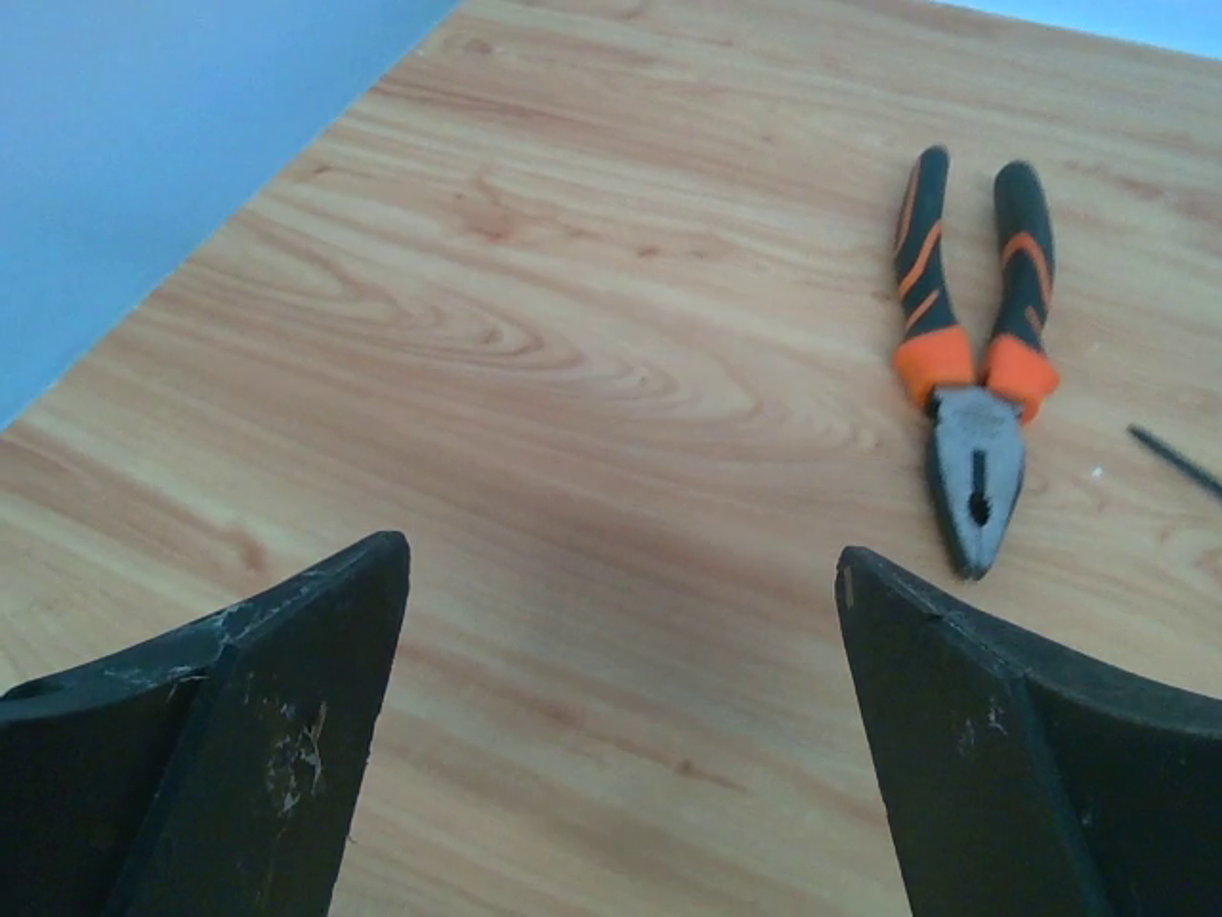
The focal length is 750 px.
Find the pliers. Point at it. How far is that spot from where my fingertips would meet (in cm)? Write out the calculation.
Where the fingertips would meet: at (618, 558), depth: about 14.9 cm
Pliers: at (982, 411), depth: about 24.8 cm
Ahead = object depth - fingertip depth = 24.8 - 14.9 = 9.9 cm
Right of the fingertips: about 12.1 cm
Down from the fingertips: about -3.6 cm
Straight-line distance = sqrt(ahead^2 + right^2 + down^2) = sqrt(9.9^2 + 12.1^2 + (-3.6)^2) = 16.0 cm
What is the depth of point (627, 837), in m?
0.19
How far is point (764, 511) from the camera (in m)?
0.24
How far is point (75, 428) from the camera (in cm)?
26.2
